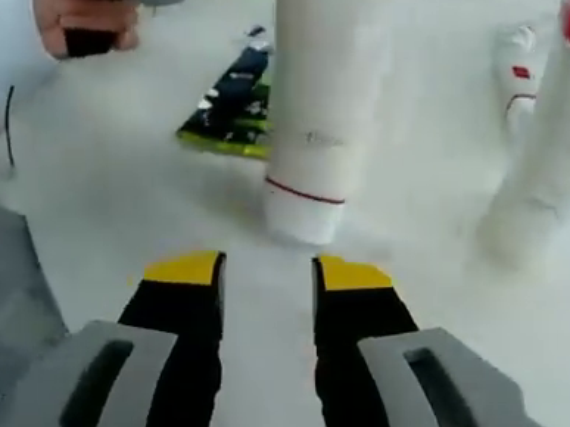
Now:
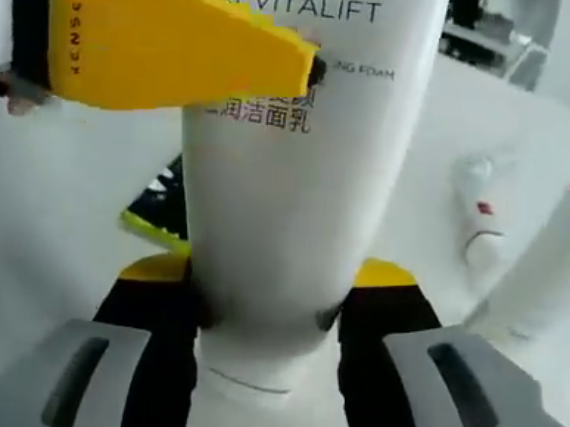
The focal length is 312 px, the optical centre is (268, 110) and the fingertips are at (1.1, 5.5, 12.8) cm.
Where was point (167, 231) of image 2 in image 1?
[216, 140]
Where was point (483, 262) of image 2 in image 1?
[521, 128]
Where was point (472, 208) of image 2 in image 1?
[507, 73]
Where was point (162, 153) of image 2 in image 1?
[210, 78]
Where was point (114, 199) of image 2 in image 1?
[171, 125]
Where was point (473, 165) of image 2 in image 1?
[511, 35]
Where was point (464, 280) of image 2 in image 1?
[506, 148]
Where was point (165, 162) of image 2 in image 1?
[210, 85]
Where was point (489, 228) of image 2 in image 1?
[525, 92]
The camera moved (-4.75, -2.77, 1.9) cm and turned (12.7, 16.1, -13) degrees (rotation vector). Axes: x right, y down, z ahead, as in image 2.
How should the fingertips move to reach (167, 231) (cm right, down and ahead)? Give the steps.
Same point in image 1: (216, 140)
Lens distortion: too large to triangulate
Depth by eye ≈ 19.0 cm
Right of the camera ≈ -6.8 cm
Down from the camera ≈ 8.1 cm
From the fingertips = (right, down, depth) − fingertips = (-6.8, 8.1, 19.0) − (1.1, 5.5, 12.8) = (-7.9, 2.6, 6.2) cm
Is that point where the fingertips would close? no
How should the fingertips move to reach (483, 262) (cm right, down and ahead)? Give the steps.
Same point in image 1: (521, 128)
Lens distortion: too large to triangulate
Depth by eye ≈ 16.5 cm
Right of the camera ≈ 15.5 cm
Down from the camera ≈ 11.0 cm
From the fingertips = (right, down, depth) − fingertips = (15.5, 11.0, 16.5) − (1.1, 5.5, 12.8) = (14.4, 5.5, 3.7) cm
Is that point where the fingertips would close? no
